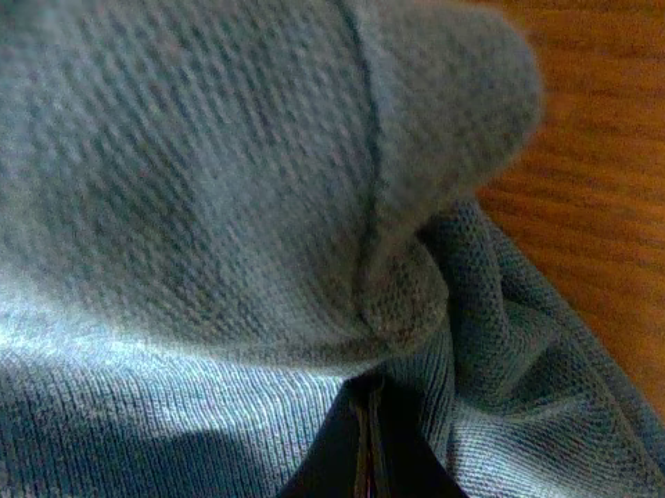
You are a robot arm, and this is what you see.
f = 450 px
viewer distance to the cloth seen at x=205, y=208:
66 millimeters
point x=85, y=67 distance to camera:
60 millimeters
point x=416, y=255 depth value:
76 millimeters
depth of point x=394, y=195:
66 millimeters
